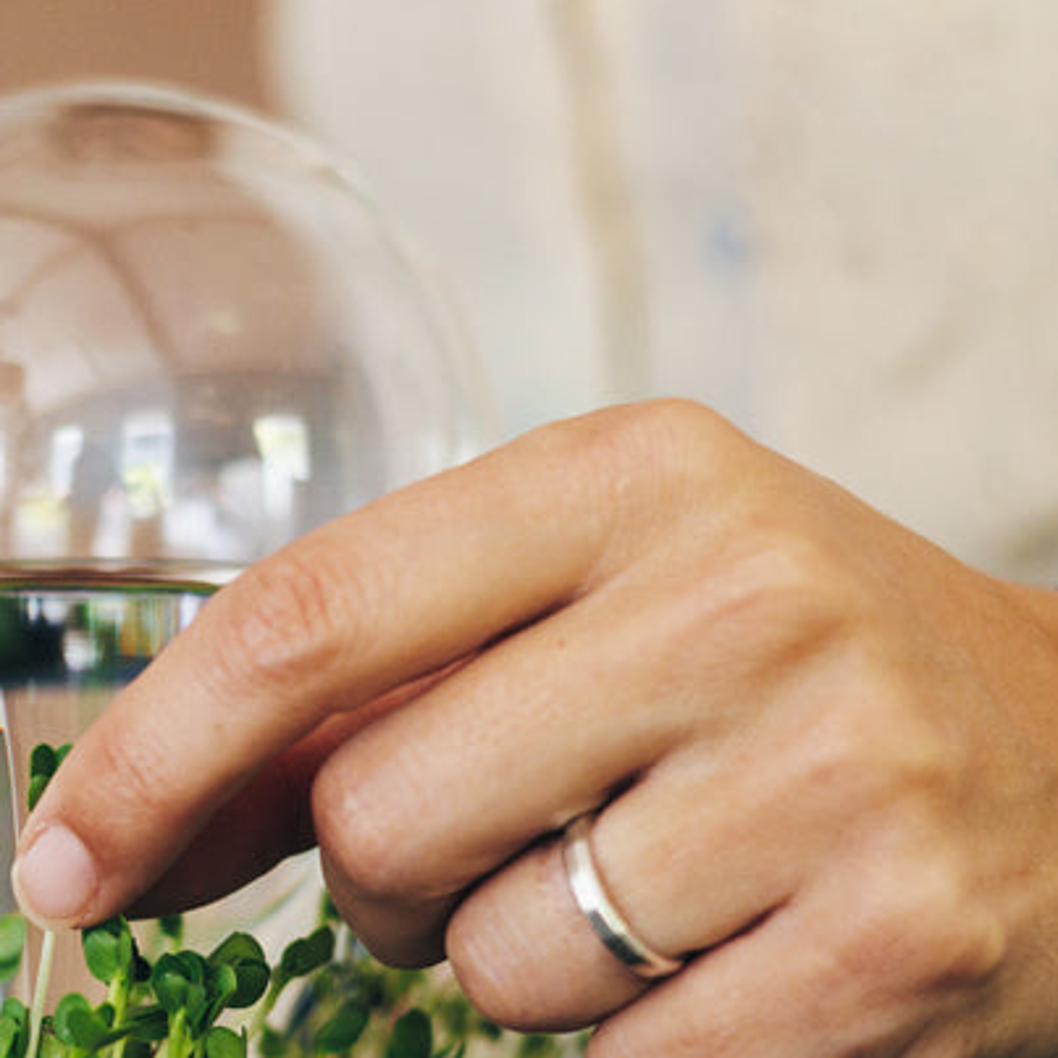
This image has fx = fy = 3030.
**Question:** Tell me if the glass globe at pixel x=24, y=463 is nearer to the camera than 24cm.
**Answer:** no

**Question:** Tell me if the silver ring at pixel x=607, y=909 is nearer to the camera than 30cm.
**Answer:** no

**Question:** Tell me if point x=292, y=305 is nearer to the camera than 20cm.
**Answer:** no

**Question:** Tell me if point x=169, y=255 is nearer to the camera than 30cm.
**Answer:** no

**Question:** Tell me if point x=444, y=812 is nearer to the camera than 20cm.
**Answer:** no

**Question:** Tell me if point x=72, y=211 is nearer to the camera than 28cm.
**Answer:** no

